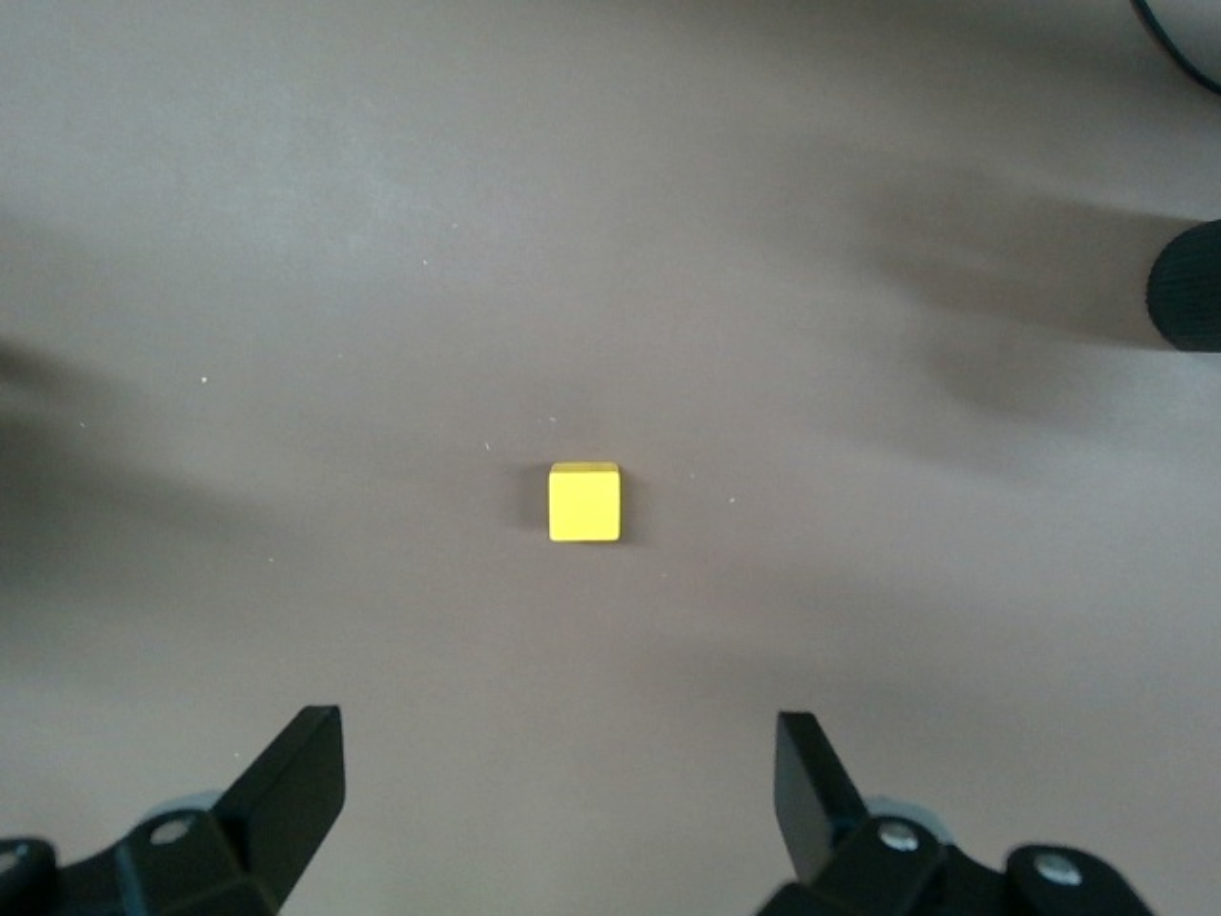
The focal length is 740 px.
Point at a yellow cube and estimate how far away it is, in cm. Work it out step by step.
Location: (584, 502)
Endpoints: (584, 462), (584, 542)
Span in pixels = 542 − 462 = 80 px
Real span ≈ 5.7 cm
Depth = focal length × real span ÷ span in pixels = 740 × 5.7 ÷ 80 = 52.7 cm
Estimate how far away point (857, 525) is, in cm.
57.4
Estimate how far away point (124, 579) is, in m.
0.580
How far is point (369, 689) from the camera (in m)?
0.594
